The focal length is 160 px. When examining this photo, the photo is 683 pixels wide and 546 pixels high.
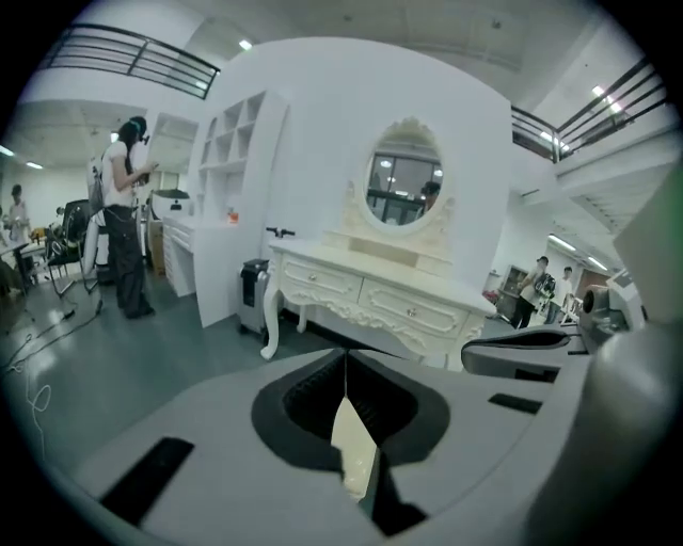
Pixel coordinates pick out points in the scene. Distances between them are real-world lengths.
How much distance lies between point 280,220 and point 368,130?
2.528 ft

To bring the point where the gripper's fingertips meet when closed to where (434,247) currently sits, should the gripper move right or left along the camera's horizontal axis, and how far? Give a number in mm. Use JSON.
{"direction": "right", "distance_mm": 423}

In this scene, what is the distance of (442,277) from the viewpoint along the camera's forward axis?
2.065 ft

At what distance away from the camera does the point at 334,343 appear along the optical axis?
1.180 metres

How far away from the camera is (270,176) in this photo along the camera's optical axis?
1056 mm

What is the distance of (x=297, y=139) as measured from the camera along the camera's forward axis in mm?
856

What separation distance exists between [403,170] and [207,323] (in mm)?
1639

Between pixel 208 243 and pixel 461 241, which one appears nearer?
pixel 461 241

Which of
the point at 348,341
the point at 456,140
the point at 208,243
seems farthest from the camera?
the point at 348,341

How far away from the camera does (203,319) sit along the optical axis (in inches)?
37.04

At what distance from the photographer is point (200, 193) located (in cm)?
109.2

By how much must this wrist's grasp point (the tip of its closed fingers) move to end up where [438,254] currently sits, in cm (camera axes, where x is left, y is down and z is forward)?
(-44.0, -12.8, 58.8)

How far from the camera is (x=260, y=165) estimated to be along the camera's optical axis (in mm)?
968

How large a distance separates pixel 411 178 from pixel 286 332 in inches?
51.89

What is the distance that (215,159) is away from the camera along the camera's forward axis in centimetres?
98.0

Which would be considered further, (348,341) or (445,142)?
(348,341)

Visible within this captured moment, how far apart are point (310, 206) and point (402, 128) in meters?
0.674

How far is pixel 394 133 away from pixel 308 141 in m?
0.512

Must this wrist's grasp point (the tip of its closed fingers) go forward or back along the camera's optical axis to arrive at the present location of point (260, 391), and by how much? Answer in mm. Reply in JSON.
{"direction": "back", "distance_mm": 56}

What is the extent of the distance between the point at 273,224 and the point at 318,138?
636mm

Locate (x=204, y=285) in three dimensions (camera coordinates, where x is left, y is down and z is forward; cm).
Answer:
(95.0, 10.5, 89.8)

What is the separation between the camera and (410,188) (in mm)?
714

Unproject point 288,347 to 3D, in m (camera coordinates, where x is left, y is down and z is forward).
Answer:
(0.391, 0.552, 1.052)

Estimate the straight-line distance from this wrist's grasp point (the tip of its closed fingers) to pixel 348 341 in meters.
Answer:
1.132

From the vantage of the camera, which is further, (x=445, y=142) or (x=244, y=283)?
(x=244, y=283)

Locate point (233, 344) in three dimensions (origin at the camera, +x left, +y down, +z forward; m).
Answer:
(0.752, 0.514, 0.916)

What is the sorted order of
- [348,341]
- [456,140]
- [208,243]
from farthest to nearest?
[348,341]
[208,243]
[456,140]
